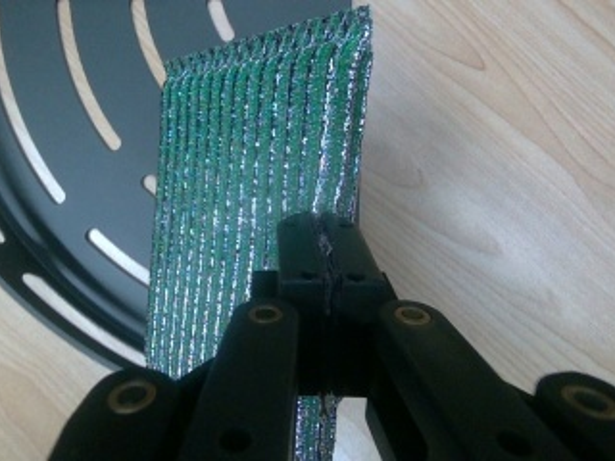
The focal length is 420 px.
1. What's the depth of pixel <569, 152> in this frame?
About 20.8 centimeters.
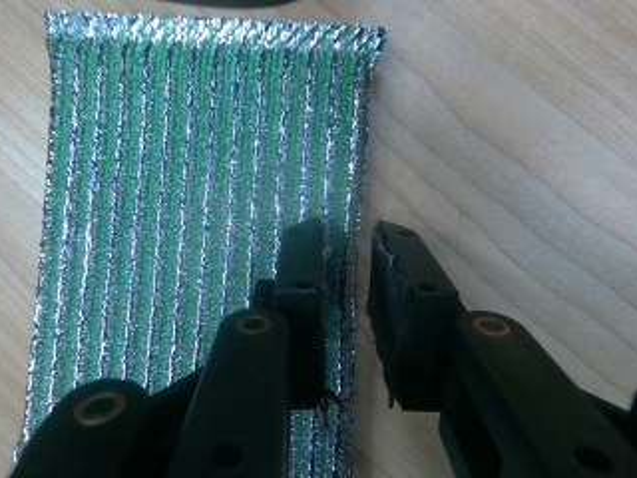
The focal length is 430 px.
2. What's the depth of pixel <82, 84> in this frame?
About 11.4 centimeters.
